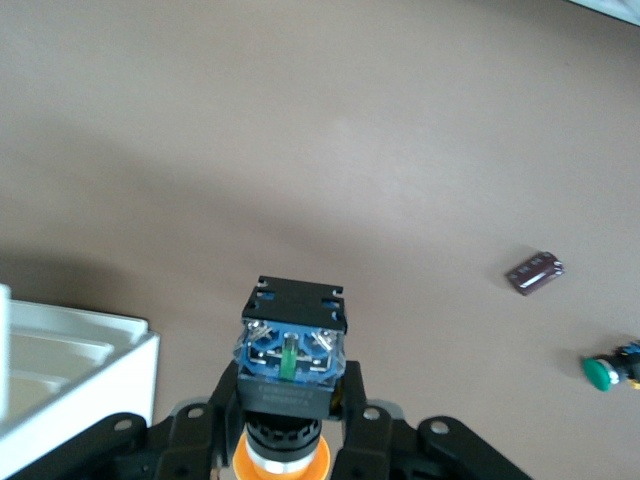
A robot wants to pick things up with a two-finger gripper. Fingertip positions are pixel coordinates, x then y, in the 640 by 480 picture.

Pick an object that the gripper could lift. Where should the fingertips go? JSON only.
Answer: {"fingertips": [[519, 253], [543, 290]]}

